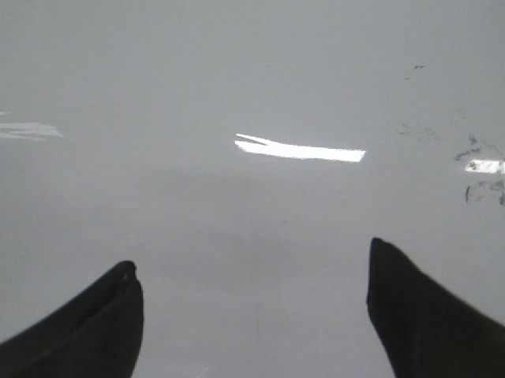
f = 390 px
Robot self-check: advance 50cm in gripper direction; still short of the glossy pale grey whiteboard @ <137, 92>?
nope
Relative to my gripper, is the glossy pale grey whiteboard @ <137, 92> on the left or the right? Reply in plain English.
To bring the tool in line with the glossy pale grey whiteboard @ <137, 92>, nudge it left.
